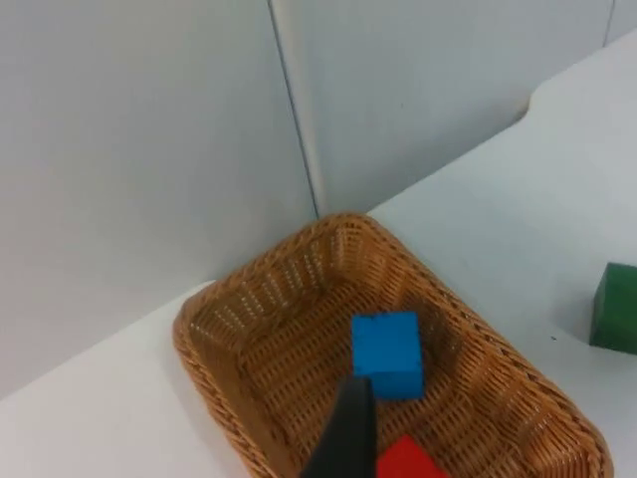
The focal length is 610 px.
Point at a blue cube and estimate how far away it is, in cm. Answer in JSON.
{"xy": [387, 353], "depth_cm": 44.8}
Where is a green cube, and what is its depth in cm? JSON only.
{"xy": [617, 308], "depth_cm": 45.8}
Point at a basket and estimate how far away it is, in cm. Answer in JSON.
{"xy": [250, 330], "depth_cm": 52.9}
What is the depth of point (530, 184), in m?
0.610
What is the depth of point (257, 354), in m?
0.521
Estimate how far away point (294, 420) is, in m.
0.481
